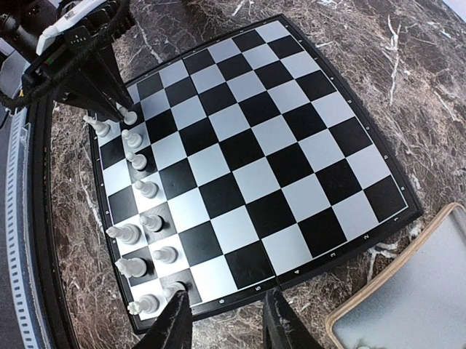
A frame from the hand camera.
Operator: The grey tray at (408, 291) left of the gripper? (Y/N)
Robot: N
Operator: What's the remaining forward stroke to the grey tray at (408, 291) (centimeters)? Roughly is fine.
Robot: 4cm
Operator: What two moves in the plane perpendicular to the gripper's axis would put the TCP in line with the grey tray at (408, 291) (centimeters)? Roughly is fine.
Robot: 16cm right, 8cm down
